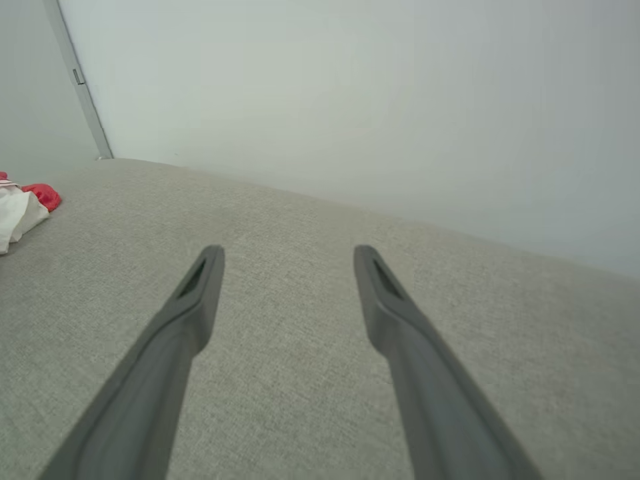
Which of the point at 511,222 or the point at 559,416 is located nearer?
the point at 559,416

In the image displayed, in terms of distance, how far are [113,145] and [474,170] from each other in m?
0.896

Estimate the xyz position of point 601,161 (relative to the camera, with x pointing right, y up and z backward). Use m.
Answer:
(0.337, 0.094, -0.414)

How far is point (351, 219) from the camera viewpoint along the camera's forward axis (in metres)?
0.367

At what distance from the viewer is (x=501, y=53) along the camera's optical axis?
0.402 m

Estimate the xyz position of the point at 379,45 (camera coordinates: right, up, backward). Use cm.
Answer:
(8.0, 26.9, -45.2)

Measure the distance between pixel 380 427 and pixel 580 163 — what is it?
1.403 feet

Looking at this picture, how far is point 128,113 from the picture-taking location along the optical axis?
75.7 cm

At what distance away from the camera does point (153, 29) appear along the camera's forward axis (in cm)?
59.7

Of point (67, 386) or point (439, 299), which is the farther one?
point (439, 299)

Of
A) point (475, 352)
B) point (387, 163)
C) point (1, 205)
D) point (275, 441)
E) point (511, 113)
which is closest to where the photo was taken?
point (275, 441)

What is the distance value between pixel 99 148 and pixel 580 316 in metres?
1.051

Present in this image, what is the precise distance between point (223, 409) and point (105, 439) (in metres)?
0.142

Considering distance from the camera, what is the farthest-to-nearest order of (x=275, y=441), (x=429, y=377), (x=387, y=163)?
1. (x=387, y=163)
2. (x=275, y=441)
3. (x=429, y=377)

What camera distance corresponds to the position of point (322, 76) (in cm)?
50.6

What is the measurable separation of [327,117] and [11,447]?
526 mm

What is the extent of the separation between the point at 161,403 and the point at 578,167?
52.2 centimetres

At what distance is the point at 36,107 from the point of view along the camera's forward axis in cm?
68.4

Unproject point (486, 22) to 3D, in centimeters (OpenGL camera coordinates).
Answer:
(19.6, 25.7, -39.4)

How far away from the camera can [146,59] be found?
2.104ft

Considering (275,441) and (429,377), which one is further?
(275,441)

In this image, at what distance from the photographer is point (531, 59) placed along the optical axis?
1.292 ft

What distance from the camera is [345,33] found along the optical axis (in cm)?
46.2
